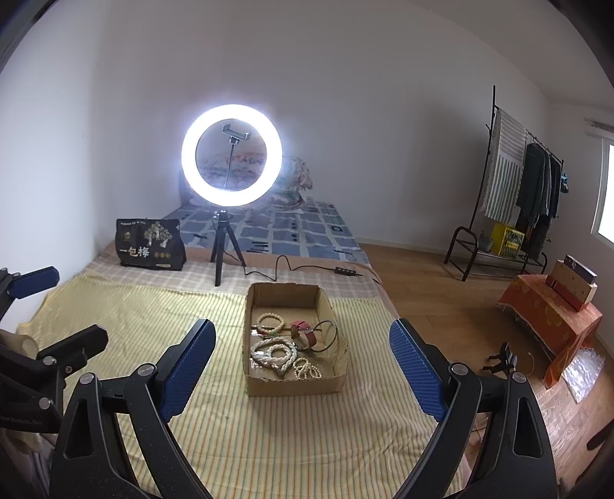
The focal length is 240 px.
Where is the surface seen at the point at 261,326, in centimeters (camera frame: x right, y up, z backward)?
(-8.6, -14.9, -47.8)

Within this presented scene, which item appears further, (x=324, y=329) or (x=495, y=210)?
(x=495, y=210)

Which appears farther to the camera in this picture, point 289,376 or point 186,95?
point 186,95

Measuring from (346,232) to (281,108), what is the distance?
1065mm

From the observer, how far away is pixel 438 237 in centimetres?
197.1

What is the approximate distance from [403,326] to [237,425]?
1.047ft

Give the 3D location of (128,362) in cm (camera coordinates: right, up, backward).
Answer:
(-32.7, -20.0, -32.2)

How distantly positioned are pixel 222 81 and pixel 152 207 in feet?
3.732

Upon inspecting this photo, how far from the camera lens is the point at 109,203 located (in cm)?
63.5

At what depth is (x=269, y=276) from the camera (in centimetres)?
68.5

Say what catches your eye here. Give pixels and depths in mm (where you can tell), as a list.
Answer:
- pale bead bracelet (271, 320)
- reddish watch strap (308, 333): 417 mm
- black printed bag (150, 243): 600 mm
- shallow cardboard box (293, 383): 315 mm
- tripod (231, 153): 524 mm

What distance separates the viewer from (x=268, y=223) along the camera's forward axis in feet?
3.836

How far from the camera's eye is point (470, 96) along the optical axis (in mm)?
1355

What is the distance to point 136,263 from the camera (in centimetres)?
59.9

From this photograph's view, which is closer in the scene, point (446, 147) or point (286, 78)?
point (286, 78)

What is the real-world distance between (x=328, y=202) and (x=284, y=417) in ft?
5.526

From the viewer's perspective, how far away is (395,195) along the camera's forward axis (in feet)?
5.939

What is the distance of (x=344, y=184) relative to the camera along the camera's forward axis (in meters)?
1.769
